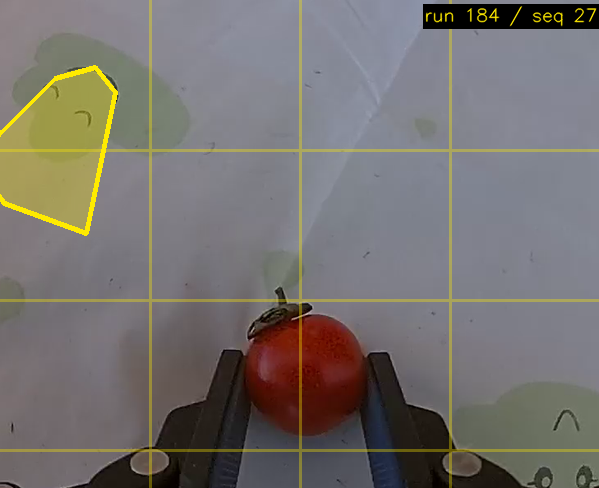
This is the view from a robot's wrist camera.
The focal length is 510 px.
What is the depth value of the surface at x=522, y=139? Roughly 151mm.
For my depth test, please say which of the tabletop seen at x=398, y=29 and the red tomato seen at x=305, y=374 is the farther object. The tabletop.
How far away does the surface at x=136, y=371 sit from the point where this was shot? Roughly 121mm.
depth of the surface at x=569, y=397 Roughly 126mm.
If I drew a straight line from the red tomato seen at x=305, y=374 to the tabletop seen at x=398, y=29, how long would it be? Roughly 122mm.
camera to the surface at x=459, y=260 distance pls Roughly 137mm.
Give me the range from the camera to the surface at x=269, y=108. Roughly 148mm.
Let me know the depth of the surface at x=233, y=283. Roughly 130mm.
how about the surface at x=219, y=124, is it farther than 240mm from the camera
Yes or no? No.
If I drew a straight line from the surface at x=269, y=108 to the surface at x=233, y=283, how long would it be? Roughly 55mm.
